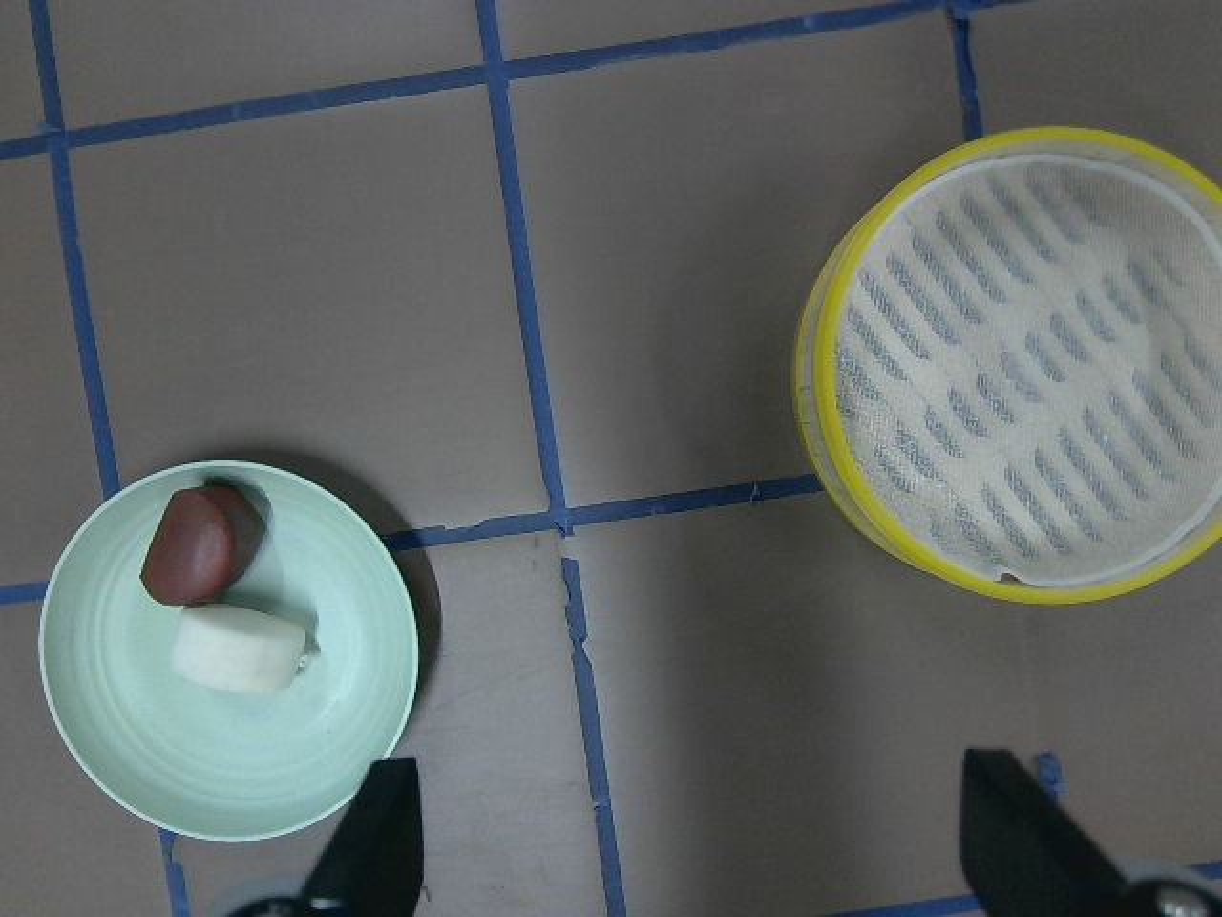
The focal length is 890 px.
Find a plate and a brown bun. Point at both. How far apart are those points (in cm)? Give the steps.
Plate: at (228, 755), depth: about 49.6 cm
Brown bun: at (191, 543), depth: about 45.8 cm
Gap in the image plane: about 12.2 cm
Depth gap = 49.6 - 45.8 = 3.8 cm
Straight-line distance = sqrt(gap in the image plane^2 + depth gap^2) = sqrt(12.2^2 + 3.8^2) = 12.8 cm
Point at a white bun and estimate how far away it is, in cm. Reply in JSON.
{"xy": [239, 646], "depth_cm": 46.2}
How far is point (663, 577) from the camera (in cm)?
49.0
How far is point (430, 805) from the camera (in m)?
0.505
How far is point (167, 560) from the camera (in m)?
0.459
